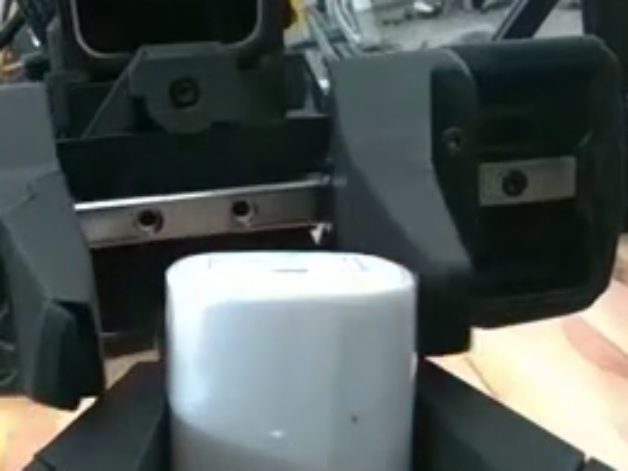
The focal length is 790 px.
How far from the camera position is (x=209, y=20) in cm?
18.2

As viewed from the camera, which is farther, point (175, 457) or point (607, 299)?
point (607, 299)

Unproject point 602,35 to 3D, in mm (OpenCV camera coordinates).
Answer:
(202, -142, 587)

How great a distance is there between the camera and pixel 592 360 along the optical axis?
47.8 cm

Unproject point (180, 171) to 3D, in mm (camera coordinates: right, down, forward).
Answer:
(-29, -14, 166)

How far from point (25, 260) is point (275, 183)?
7.6 cm

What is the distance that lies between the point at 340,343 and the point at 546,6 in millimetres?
547

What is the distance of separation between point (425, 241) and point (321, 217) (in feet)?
0.204

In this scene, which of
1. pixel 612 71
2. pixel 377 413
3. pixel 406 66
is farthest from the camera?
pixel 612 71

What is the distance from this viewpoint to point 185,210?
161mm

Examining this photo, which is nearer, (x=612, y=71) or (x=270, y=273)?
(x=270, y=273)

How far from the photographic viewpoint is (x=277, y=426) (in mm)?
83

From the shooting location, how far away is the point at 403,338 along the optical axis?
8.7 cm

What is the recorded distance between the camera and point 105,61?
0.179m

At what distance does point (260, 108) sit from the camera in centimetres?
17.7

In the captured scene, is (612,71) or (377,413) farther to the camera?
(612,71)

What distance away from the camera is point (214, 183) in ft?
0.549

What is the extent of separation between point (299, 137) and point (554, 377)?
1.126ft

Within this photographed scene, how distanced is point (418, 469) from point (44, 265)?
0.053 metres

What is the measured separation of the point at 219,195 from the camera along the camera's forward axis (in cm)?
16.4

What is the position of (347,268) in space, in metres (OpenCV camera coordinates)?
(0.003, 0.004, 0.090)

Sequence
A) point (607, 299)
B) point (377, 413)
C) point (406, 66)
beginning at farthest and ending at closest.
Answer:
point (607, 299), point (406, 66), point (377, 413)
